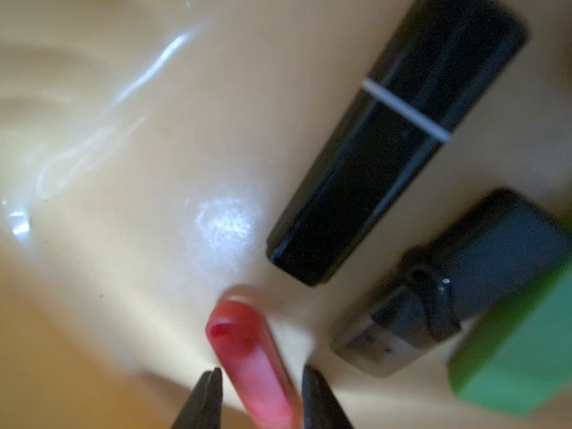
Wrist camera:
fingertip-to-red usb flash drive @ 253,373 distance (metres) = 0.014
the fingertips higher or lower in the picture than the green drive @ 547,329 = lower
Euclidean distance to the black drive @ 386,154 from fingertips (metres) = 0.078
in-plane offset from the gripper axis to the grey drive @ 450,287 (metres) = 0.041 to the right / 0.048 up
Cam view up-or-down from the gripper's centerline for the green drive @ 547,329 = up
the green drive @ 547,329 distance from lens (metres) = 0.063
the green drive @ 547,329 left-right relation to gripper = right
